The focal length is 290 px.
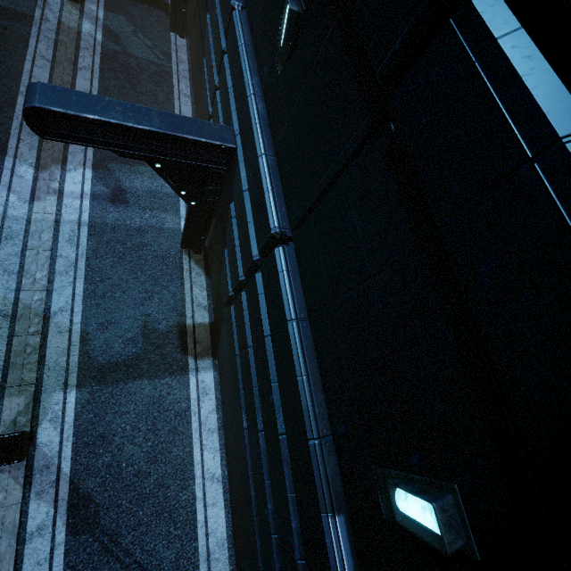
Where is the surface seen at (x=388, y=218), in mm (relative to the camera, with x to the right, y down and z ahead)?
(935, -612, 2592)

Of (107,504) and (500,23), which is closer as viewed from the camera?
(500,23)

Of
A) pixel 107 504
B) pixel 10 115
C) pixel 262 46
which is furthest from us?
pixel 10 115

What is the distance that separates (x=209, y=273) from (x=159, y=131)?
17.3ft

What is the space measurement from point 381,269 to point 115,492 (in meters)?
8.42

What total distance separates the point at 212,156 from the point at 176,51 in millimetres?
11836

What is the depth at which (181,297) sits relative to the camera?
939 centimetres

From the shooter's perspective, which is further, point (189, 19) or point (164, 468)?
point (189, 19)

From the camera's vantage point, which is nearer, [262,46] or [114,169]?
[262,46]

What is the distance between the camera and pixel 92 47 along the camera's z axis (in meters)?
11.8

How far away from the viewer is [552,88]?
142cm

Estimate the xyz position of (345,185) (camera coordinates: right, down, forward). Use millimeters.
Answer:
(664, -1106, 3146)

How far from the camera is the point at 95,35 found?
39.7ft

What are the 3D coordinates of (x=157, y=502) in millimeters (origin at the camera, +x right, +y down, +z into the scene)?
(-3234, 5487, 7211)

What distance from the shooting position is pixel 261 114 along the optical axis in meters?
5.33

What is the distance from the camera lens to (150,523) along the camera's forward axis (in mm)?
7012

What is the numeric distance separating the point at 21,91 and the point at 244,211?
34.9 ft

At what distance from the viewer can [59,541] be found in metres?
6.30

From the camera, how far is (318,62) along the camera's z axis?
3.63 meters

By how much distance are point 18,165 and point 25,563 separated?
34.2 feet

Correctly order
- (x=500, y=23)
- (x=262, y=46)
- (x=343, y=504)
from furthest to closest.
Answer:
(x=262, y=46) > (x=343, y=504) > (x=500, y=23)

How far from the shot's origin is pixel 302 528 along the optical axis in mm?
3666

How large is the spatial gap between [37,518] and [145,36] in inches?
716
